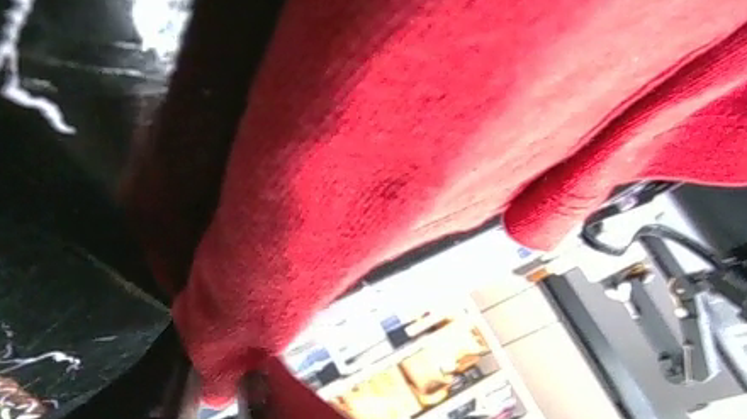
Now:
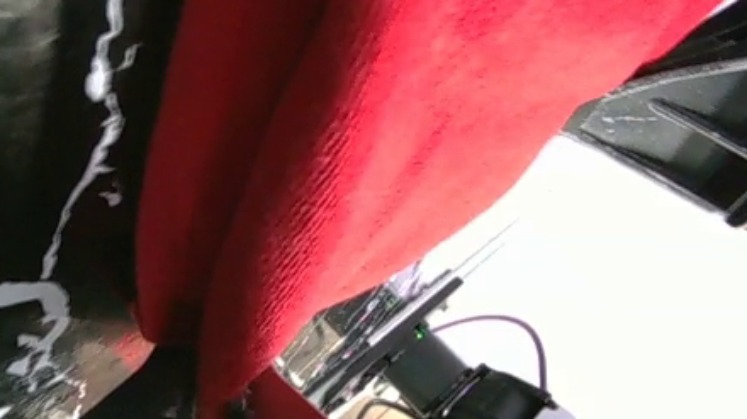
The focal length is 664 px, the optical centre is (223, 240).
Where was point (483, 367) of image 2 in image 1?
out of view
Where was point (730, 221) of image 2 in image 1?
out of view
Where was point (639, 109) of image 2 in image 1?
out of view
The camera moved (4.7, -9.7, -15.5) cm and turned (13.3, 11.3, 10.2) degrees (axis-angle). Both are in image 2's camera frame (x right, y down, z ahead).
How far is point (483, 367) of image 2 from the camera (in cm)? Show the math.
Match in image 1: out of view, so can't triangulate
Depth ~ 60.6 cm
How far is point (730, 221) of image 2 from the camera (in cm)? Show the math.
Match in image 1: out of view, so can't triangulate
Depth ~ 24.3 cm
